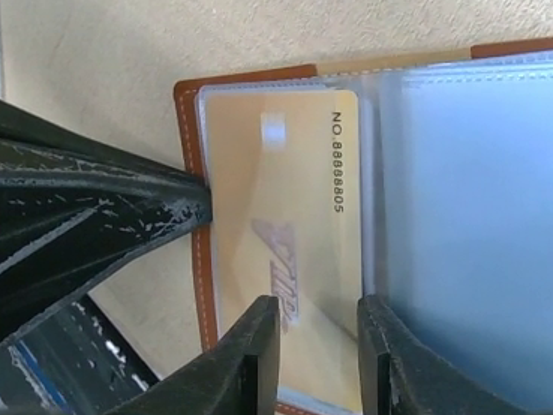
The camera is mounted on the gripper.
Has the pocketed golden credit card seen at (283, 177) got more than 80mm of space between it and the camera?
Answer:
Yep
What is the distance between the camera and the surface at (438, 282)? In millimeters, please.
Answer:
Approx. 134mm
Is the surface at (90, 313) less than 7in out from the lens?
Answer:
Nope
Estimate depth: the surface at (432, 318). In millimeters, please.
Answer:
Approx. 136mm
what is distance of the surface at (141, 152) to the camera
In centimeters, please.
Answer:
Approx. 21.4cm
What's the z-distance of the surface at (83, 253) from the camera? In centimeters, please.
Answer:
Approx. 17.1cm
